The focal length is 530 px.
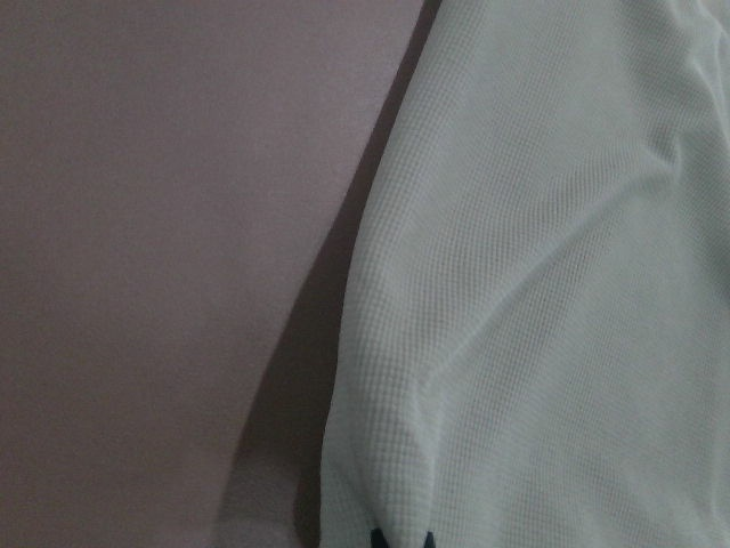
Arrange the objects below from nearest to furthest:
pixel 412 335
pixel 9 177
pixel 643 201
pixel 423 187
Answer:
pixel 9 177 → pixel 412 335 → pixel 423 187 → pixel 643 201

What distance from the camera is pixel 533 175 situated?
0.23 metres

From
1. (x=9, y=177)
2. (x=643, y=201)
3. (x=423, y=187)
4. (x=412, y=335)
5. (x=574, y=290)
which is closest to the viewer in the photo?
(x=9, y=177)

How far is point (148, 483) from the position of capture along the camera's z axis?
147 millimetres

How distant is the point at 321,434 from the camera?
174 mm

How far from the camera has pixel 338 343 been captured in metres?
0.18

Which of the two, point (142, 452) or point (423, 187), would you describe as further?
point (423, 187)

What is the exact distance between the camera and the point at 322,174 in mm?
183

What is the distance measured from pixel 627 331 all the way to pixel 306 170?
0.17 metres

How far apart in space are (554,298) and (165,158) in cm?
16.3

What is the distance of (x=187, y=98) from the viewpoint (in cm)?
16.3

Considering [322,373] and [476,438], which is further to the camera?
[476,438]

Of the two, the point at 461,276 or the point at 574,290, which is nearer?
the point at 461,276

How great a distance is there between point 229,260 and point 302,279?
0.03m

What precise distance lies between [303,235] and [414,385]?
0.200ft

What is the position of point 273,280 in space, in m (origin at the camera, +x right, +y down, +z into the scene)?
(-0.030, 0.001, 0.171)

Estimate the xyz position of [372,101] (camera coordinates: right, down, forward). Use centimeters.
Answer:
(0.3, -6.5, 19.7)

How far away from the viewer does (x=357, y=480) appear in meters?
0.15

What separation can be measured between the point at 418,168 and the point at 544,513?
146mm

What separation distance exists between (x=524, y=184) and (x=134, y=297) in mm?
158

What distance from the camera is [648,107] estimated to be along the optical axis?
0.883 feet

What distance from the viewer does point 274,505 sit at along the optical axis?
0.16 metres

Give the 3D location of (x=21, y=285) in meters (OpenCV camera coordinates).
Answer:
(-0.090, 0.002, 0.138)
